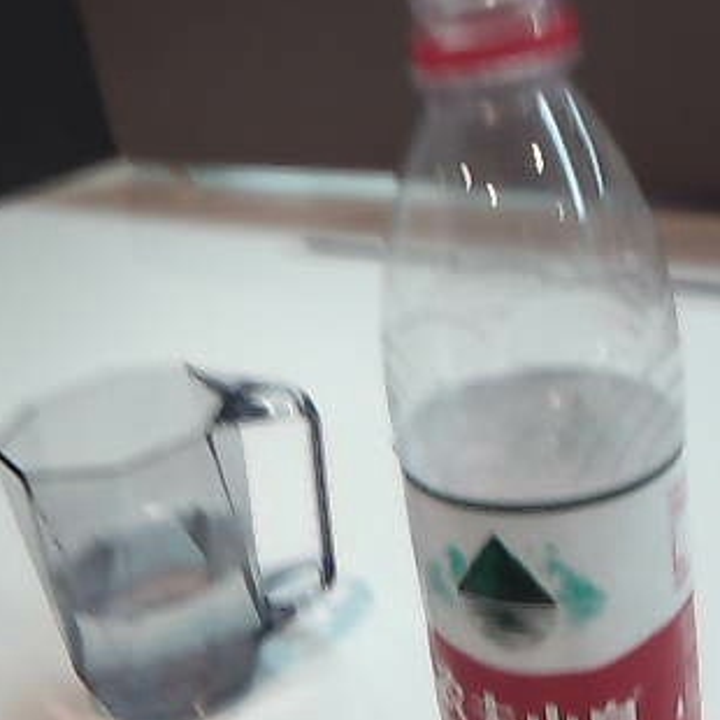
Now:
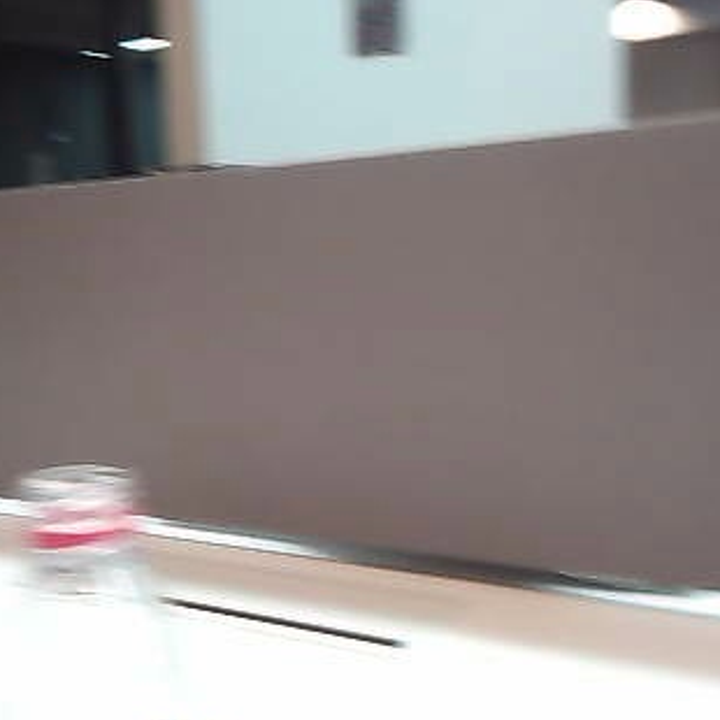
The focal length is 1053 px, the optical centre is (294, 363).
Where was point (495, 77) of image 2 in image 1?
out of view
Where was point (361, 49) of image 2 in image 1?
out of view
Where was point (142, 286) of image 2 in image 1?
out of view
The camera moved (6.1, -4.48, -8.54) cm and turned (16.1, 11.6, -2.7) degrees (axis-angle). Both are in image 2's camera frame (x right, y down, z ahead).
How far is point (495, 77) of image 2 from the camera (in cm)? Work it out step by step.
Match in image 1: out of view, so can't triangulate
Depth by eye ≈ 148.9 cm
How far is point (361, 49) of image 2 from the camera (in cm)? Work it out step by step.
Match in image 1: out of view, so can't triangulate
Depth by eye ≈ 151.7 cm
